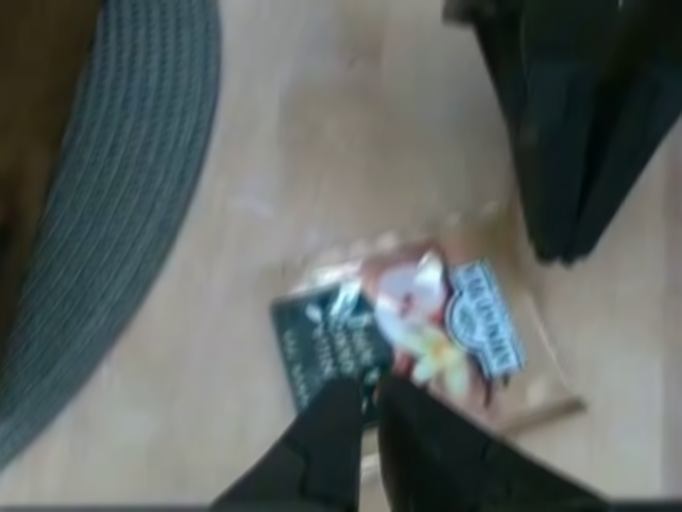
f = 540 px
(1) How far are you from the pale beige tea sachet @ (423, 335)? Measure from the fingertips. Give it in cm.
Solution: 5.3cm.
